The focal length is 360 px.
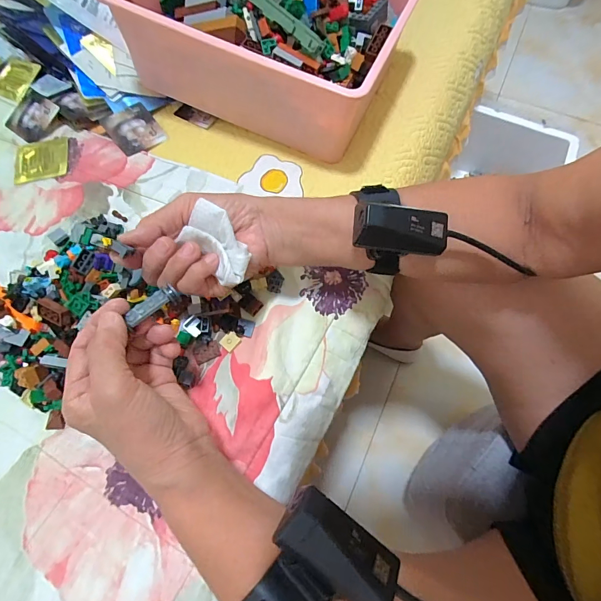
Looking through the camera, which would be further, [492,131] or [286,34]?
[492,131]

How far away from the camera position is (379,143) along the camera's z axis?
456 mm

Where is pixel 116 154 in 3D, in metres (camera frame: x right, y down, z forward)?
(-0.227, -0.180, 0.445)

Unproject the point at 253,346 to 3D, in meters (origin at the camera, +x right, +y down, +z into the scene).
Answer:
(-0.045, 0.044, 0.344)

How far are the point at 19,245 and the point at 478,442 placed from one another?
0.652 m

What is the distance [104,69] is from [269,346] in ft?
1.367

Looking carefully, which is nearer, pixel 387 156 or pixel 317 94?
pixel 317 94

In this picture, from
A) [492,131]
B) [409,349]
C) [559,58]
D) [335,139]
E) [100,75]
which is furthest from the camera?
[559,58]

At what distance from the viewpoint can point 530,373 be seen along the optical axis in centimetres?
39.4

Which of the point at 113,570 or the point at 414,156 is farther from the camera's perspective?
the point at 414,156

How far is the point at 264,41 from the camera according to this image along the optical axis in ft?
1.240

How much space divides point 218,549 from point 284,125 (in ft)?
1.353

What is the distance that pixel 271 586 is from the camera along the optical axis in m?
0.201

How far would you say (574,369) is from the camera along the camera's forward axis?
0.362 metres

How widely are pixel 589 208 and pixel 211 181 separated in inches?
13.95

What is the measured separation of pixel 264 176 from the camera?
1.406ft

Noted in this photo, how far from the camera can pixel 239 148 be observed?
0.449 m

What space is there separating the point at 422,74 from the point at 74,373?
1.824 feet

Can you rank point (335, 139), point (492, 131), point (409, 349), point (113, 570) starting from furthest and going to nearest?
point (492, 131), point (409, 349), point (335, 139), point (113, 570)

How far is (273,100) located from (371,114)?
160 mm

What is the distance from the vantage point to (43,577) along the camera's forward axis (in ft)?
0.908

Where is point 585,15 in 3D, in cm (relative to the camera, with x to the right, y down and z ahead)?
(103.8, -104.0, 131.3)

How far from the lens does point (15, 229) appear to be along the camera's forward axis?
412 millimetres
